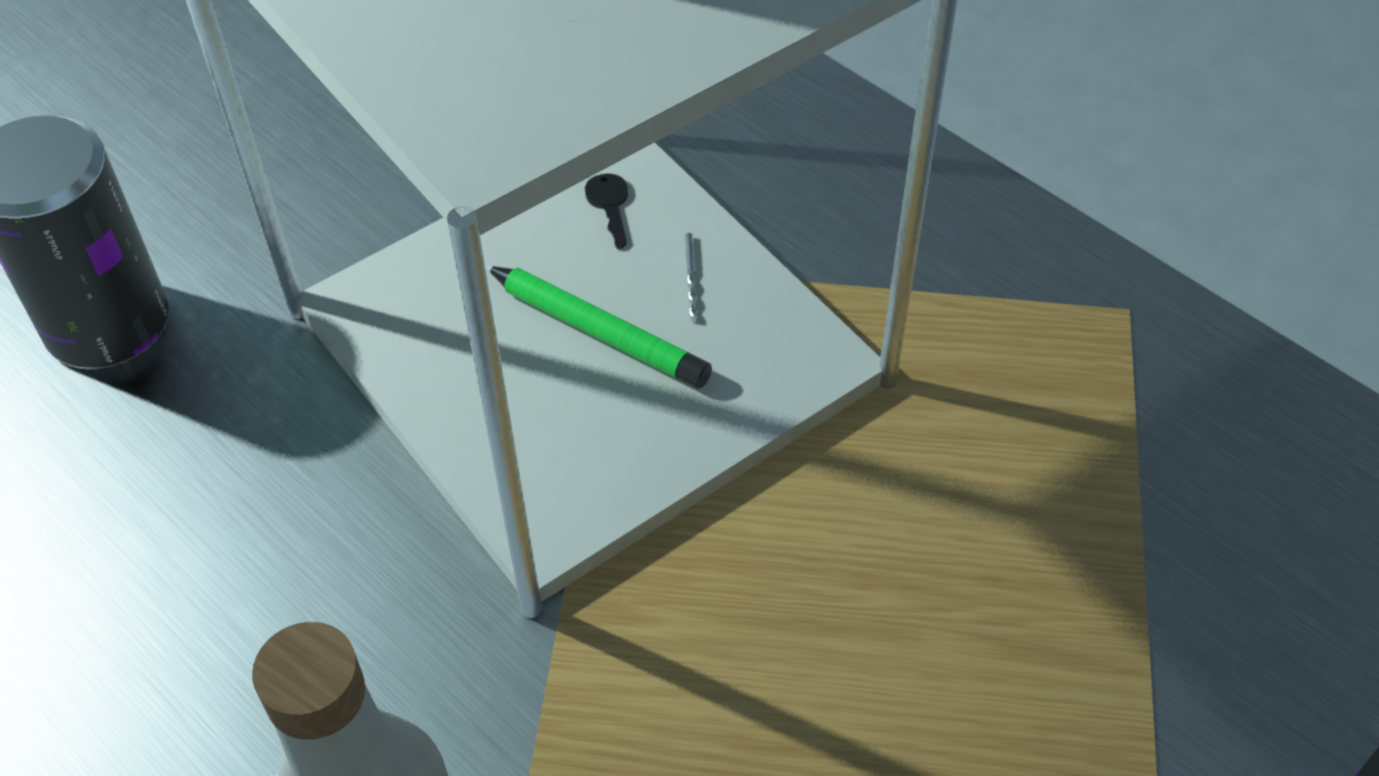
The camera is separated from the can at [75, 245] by 29.6 in.
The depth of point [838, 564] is 29.5 in.
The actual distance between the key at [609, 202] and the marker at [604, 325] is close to 3.7 in.
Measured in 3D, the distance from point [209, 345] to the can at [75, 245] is 4.0 in.
